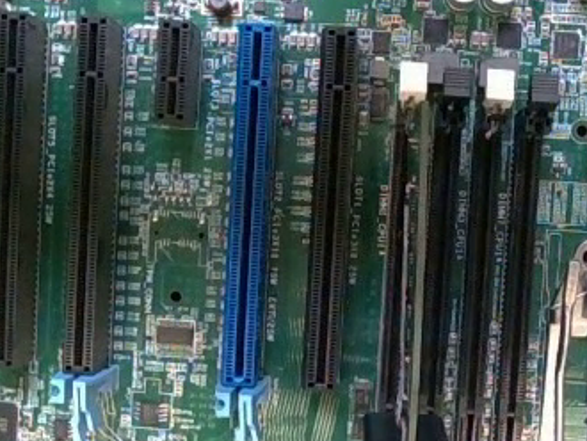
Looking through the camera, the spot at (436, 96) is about seventeen centimetres away.
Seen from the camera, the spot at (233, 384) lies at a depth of seventeen centimetres.
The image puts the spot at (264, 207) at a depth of eighteen centimetres.
